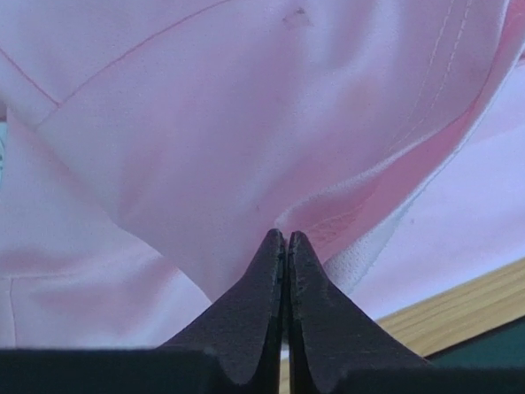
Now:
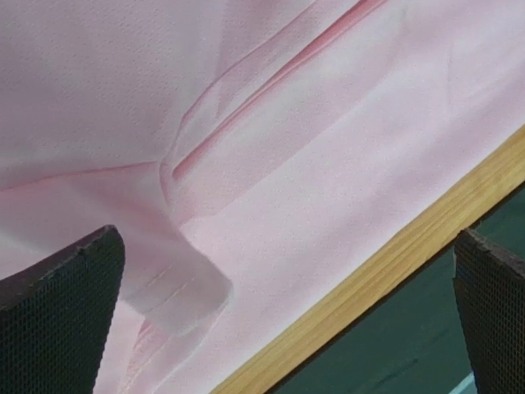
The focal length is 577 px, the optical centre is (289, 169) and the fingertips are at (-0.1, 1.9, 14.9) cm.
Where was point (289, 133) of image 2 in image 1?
[502, 115]
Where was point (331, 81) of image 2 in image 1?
out of view
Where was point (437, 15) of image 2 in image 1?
out of view
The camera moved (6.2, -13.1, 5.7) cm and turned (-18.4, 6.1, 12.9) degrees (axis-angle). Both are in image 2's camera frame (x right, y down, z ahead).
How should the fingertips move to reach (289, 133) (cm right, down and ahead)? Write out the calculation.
Same point in image 1: (502, 115)
Lens distortion: small
With the camera's turn undone = (502, 115) rotated by (18.4, -6.1, -12.9) degrees = (412, -123)
Disparity in y = -123 - 133 = -256 px
Pixels from centre = -123 - 169 = -292 px
Depth = (focal length * move down - pixels from centre * move ahead) / disparity = (577 * (-13.1) - (-292) * 5.7) / (-256) = (-7558.7 - (-1664.4)) / (-256) = -5894.3 / (-256) = 23.0 cm
Right of the camera = (x - centre x) * depth / focal length = (289 - 289) * 23.0 / 577 = 0.0 cm
Down from the camera = (y - centre y) * depth / focal length = (133 - 169) * 23.0 / 577 = -1.4 cm
From the fingertips = (right, down, depth) - fingertips = (0.0, -1.4, 23.0) - (-0.1, 1.9, 14.9) = (0.1, -3.3, 8.1) cm
Is that point where the fingertips would close? no
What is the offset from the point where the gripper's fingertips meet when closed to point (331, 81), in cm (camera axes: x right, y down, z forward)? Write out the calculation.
Same point in image 1: out of view, so can't triangulate
Depth by eye: about 23.4 cm
Right of the camera = (x - centre x) * depth / focal length = (331 - 289) * 23.4 / 577 = 1.7 cm
Down from the camera = (y - centre y) * depth / focal length = (81 - 169) * 23.4 / 577 = -3.6 cm
From the fingertips = (right, down, depth) - fingertips = (1.7, -3.6, 23.4) - (-0.1, 1.9, 14.9) = (1.8, -5.5, 8.5) cm
Is that point where the fingertips would close? no
